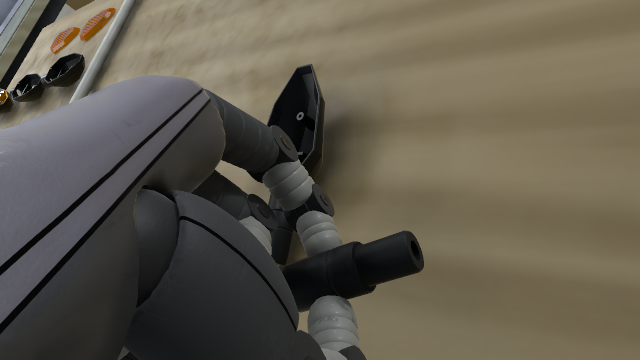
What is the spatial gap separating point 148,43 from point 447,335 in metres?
0.488

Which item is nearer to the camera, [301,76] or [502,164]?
[502,164]

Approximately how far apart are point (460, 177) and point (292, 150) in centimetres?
9.8

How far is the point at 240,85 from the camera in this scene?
0.379 m

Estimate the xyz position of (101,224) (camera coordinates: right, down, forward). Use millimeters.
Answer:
(-30, 6, 62)

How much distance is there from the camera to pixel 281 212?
25.9cm

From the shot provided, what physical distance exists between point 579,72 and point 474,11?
0.079 meters

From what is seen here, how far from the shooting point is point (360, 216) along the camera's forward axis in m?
0.248

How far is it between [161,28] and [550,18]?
44.1 cm

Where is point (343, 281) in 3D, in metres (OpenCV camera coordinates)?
(0.007, 0.032, 0.142)

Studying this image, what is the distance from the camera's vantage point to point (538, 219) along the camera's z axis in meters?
0.193

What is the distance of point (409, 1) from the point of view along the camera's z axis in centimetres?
30.3

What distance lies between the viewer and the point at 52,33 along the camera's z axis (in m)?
0.831

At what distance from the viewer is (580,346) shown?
0.542 feet

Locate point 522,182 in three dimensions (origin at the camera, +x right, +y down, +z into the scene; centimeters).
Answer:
(9.1, 0.1, 20.5)

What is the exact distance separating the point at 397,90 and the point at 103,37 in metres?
0.538

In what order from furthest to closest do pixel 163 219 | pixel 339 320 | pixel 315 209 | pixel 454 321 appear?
pixel 454 321 > pixel 315 209 > pixel 339 320 > pixel 163 219

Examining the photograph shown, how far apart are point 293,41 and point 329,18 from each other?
0.035 meters

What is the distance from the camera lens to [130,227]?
0.067 m

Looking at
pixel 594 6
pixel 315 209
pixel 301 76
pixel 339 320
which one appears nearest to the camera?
pixel 339 320

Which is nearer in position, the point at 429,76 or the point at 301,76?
the point at 429,76

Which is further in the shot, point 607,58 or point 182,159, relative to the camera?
point 607,58

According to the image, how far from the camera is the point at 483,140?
8.87 inches
